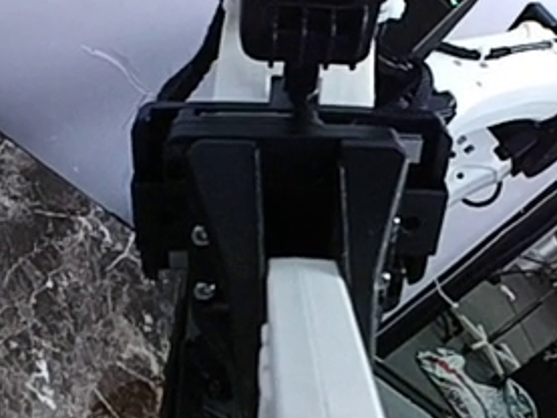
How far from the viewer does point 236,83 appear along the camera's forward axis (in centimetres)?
23.1

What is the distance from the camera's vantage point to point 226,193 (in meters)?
0.185

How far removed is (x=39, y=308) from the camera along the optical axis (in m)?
0.535

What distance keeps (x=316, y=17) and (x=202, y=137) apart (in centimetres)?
4.8

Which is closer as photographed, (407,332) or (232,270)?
(232,270)

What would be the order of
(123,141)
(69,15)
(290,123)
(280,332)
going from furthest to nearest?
1. (123,141)
2. (69,15)
3. (290,123)
4. (280,332)

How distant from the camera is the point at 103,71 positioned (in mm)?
718

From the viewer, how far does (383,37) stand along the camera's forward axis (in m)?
0.266

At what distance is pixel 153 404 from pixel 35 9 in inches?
16.72

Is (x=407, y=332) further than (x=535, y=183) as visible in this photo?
Yes

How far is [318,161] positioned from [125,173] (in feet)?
1.979

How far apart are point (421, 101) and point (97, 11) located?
1.552 feet

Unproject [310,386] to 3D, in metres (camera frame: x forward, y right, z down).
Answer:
(0.124, 0.006, 0.033)

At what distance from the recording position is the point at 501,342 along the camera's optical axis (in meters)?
4.274

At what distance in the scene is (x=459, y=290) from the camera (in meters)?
0.836

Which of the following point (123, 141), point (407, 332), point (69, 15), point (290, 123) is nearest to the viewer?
point (290, 123)

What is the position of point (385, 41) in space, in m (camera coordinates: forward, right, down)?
(0.268, 0.042, -0.067)

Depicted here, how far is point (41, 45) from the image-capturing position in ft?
2.299

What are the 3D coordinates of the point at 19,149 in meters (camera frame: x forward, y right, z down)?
(0.677, -0.266, -0.065)

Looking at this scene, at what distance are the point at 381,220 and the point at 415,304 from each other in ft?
2.318

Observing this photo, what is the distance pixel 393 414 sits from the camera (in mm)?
869

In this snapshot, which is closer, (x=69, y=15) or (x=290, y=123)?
(x=290, y=123)

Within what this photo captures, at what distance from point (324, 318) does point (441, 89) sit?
0.868ft
